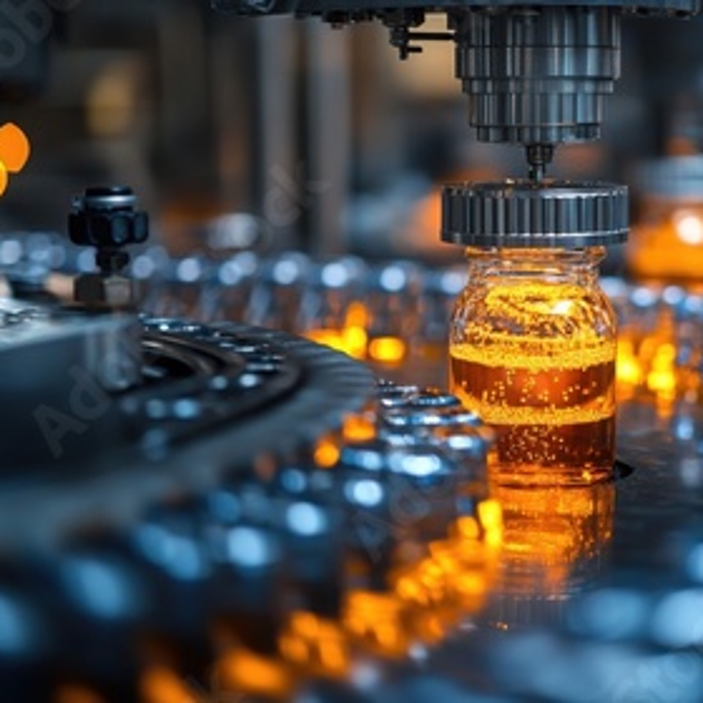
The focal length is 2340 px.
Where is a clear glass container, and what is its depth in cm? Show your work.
Location: (538, 325)
Endpoints: (525, 182), (551, 483)
Apparent span = √((551 - 525)² + (483 - 182)²) = 302 px
Actual span ≈ 10.2 cm
Distance from the camera = focal length × actual span / apparent span = 2340 × 10.2 / 302 = 79.0 cm
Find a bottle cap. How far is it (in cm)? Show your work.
Location: (536, 214)
Endpoints: (443, 214), (626, 214)
Apparent span = 626 - 443 = 183 px
Actual span ≈ 6.0 cm
Distance from the camera = focal length × actual span / apparent span = 2340 × 6.0 / 183 = 76.7 cm
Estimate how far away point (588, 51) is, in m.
0.757
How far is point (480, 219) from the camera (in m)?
0.768
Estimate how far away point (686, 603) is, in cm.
56.4
